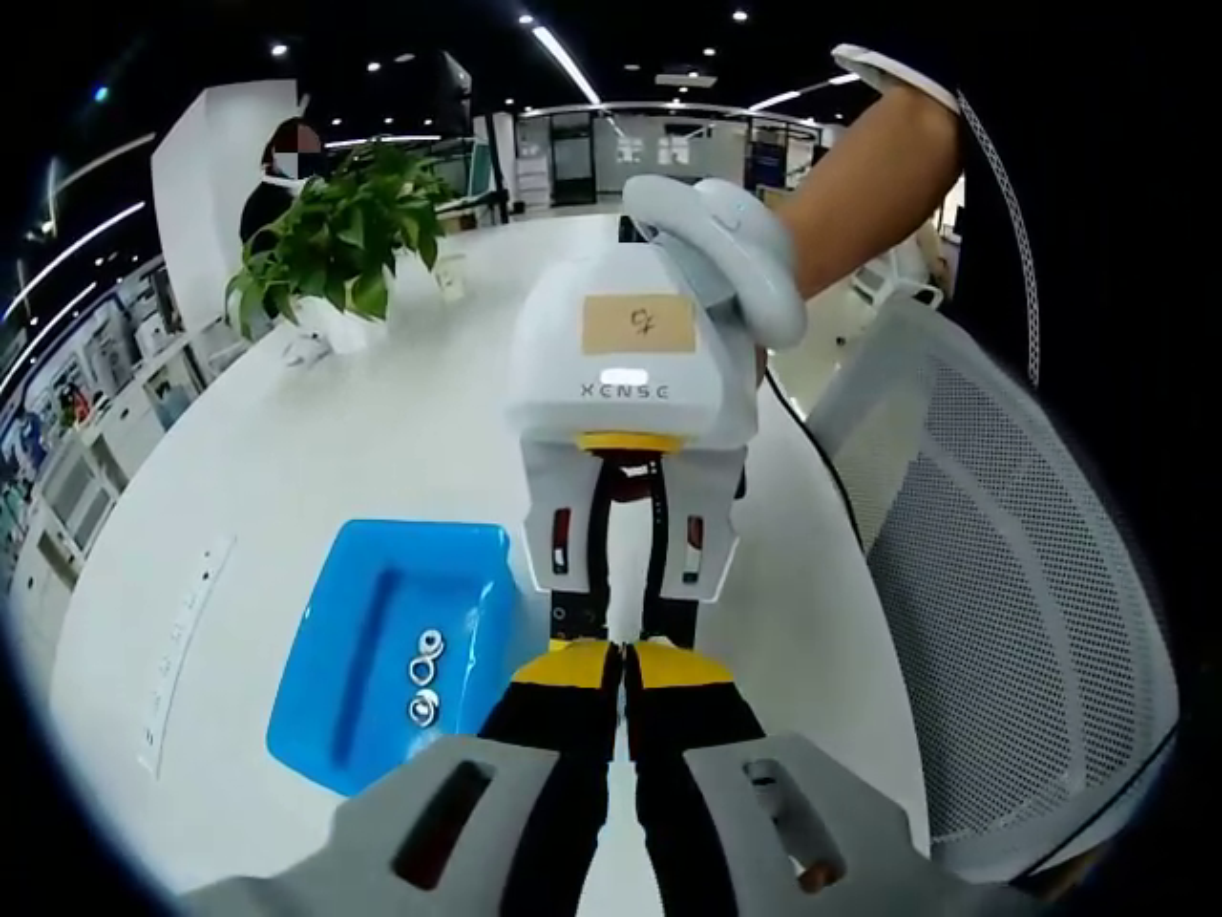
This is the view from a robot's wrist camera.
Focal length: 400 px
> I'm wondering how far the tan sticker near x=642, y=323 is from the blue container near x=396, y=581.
0.254 meters.
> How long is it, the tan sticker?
0.025 meters.
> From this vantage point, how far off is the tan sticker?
0.088 meters.
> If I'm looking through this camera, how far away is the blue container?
0.245 meters.
